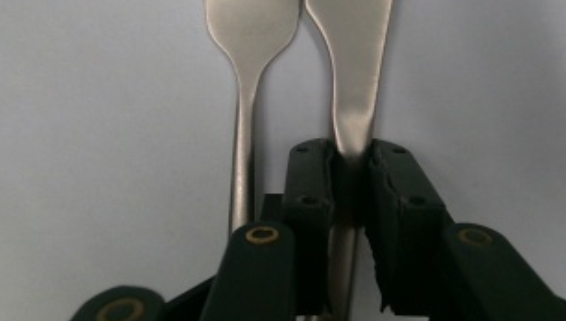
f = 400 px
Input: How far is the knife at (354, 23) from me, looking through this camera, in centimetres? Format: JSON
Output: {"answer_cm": 8.1}
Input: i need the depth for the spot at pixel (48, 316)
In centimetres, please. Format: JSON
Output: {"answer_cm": 11.9}
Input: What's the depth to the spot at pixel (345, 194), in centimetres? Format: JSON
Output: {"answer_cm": 8.9}
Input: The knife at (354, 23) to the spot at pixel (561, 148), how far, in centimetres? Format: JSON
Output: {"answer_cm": 6.8}
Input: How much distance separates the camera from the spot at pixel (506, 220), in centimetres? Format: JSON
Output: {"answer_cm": 10.8}
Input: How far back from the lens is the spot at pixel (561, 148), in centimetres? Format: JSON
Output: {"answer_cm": 10.2}
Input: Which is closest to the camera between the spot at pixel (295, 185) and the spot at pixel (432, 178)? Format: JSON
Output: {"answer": "spot at pixel (295, 185)"}
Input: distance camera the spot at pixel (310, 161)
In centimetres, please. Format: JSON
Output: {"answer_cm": 8.2}
